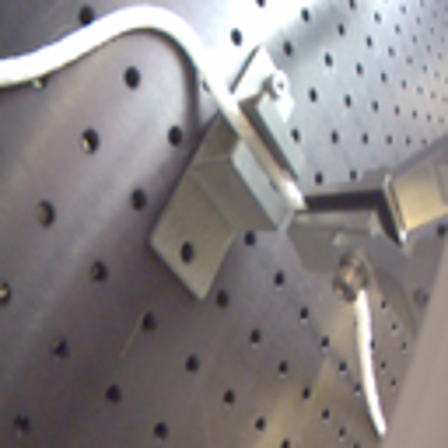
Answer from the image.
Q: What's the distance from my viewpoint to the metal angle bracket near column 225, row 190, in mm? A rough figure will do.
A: 139mm
